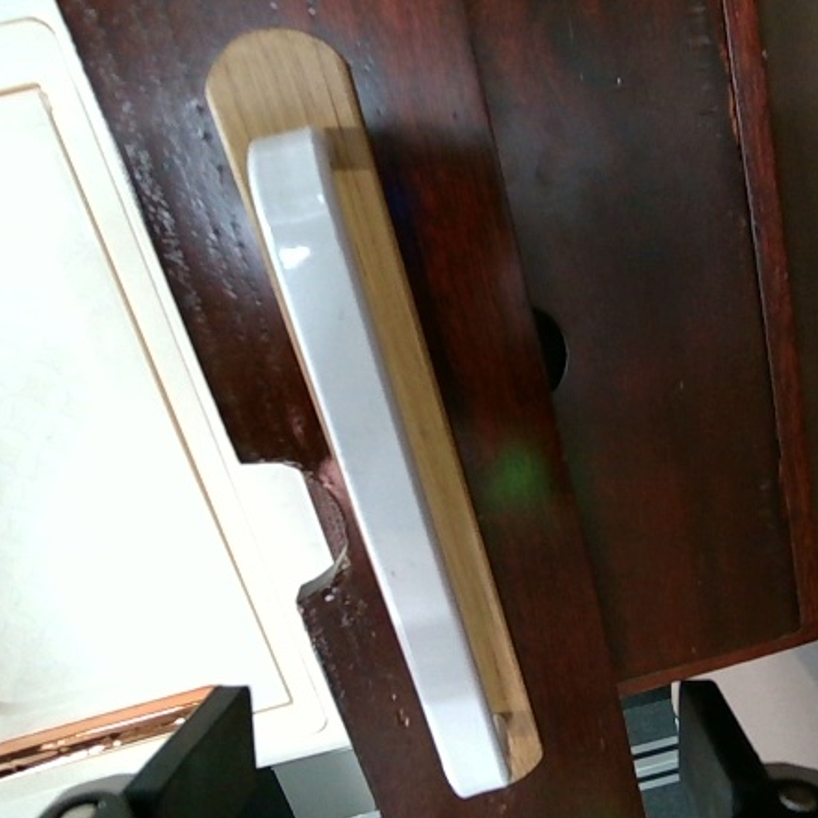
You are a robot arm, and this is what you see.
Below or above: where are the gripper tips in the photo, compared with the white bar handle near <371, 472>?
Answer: Below
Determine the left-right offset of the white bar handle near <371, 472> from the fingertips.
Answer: Left by 0.7 inches
